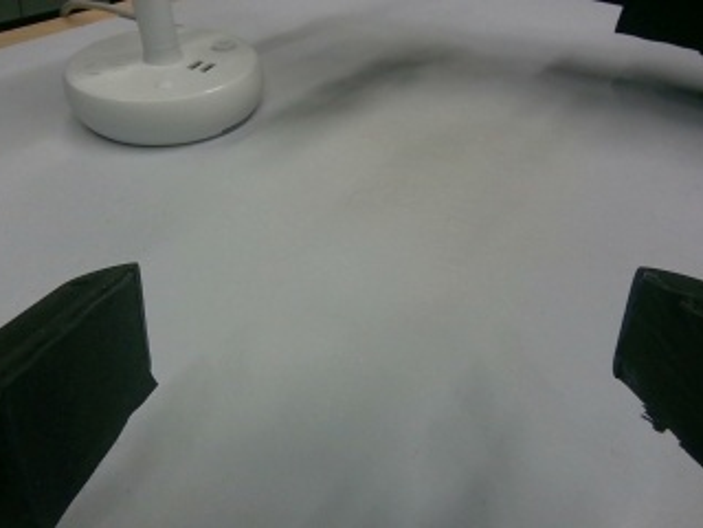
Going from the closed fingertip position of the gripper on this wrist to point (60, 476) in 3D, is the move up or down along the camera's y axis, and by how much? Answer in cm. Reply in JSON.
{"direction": "down", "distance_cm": 2.1}

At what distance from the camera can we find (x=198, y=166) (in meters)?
0.260

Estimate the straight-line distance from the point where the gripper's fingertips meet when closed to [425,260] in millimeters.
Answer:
107

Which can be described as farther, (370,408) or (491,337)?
(491,337)

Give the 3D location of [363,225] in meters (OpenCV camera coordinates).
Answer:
(0.006, -0.019, 0.232)

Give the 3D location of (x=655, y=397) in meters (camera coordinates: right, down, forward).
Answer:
(0.051, 0.022, 0.081)

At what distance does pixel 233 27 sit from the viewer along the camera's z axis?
418 millimetres

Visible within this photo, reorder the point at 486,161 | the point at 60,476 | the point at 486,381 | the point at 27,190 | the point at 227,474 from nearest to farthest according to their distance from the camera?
1. the point at 60,476
2. the point at 227,474
3. the point at 486,381
4. the point at 27,190
5. the point at 486,161

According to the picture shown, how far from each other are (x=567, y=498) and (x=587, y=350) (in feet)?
0.198

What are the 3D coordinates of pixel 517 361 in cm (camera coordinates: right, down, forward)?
(6.2, 3.6, 17.9)

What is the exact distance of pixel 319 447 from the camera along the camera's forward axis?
15.2 cm

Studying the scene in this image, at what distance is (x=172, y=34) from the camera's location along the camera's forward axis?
279 millimetres

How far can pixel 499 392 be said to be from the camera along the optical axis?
6.68 inches

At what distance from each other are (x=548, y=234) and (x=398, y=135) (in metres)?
0.111

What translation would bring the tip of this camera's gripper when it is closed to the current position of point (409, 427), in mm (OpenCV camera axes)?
(13, 47, 44)

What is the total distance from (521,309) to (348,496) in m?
0.104

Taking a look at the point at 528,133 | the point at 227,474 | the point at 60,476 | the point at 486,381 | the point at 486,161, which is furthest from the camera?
the point at 528,133

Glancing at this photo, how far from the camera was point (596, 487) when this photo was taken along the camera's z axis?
0.483ft

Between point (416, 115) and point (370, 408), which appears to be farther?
point (416, 115)

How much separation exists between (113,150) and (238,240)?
11.1 centimetres

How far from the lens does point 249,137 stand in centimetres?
28.4

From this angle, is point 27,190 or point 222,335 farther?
point 27,190

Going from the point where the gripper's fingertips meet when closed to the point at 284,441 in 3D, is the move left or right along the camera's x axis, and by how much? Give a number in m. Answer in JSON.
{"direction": "left", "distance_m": 0.028}

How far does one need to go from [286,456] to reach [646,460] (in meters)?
0.115

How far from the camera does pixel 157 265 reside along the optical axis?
205 millimetres

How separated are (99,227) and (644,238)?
0.262 metres

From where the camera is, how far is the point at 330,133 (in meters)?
0.293
